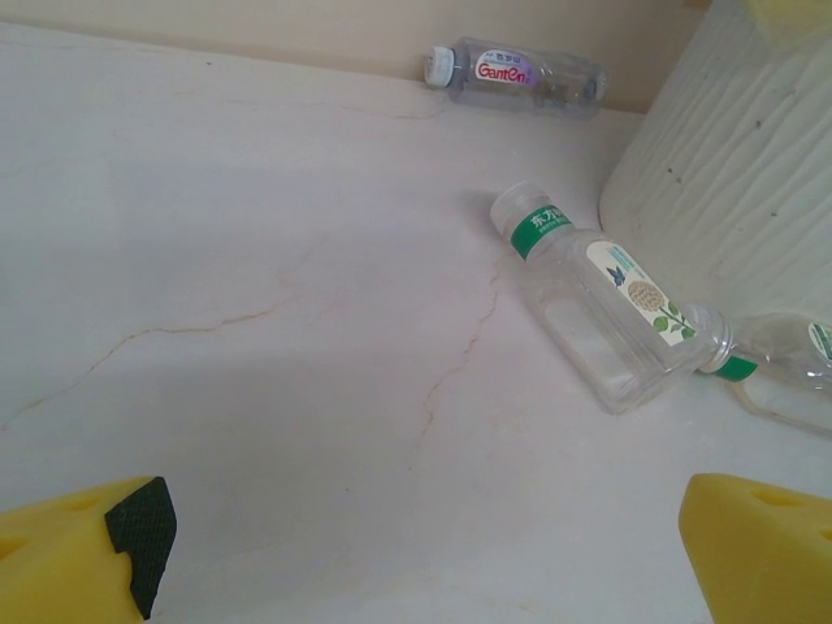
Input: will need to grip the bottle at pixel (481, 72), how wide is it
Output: 0.054 meters.
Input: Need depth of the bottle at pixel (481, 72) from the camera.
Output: 0.457 meters.
